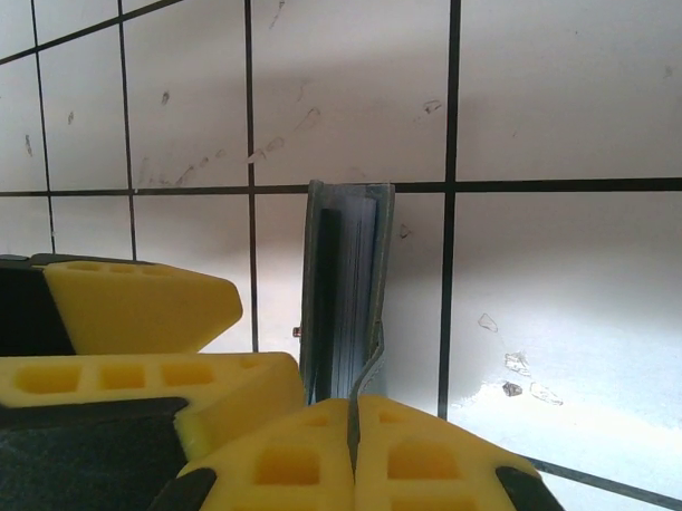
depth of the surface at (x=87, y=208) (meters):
0.30
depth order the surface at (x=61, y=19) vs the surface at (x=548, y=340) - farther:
surface at (x=61, y=19)
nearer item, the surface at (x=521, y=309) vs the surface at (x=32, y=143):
surface at (x=521, y=309)
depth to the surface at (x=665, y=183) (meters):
0.13
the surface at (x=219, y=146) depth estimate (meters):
0.23
